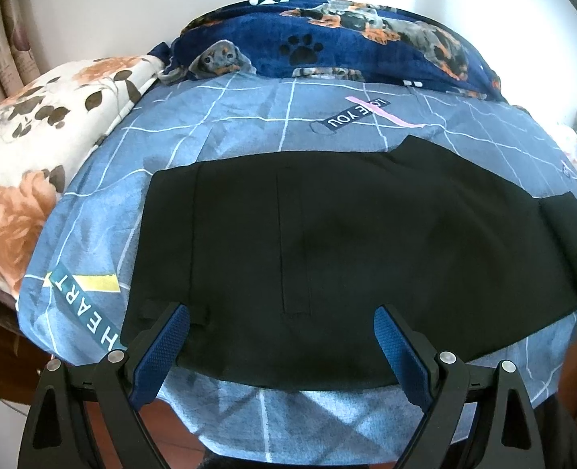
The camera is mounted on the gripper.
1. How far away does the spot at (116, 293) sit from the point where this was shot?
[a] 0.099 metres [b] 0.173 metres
b
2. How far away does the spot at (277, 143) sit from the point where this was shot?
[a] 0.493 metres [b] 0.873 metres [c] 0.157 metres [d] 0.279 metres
d
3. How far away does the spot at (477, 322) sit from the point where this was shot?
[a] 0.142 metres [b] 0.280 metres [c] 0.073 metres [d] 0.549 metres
a
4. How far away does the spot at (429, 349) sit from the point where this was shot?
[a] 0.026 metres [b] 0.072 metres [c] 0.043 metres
b
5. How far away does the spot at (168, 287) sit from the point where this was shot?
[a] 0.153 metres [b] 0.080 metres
a
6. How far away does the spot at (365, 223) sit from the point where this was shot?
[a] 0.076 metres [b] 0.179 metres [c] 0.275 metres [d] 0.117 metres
b
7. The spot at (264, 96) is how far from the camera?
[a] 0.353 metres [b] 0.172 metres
a
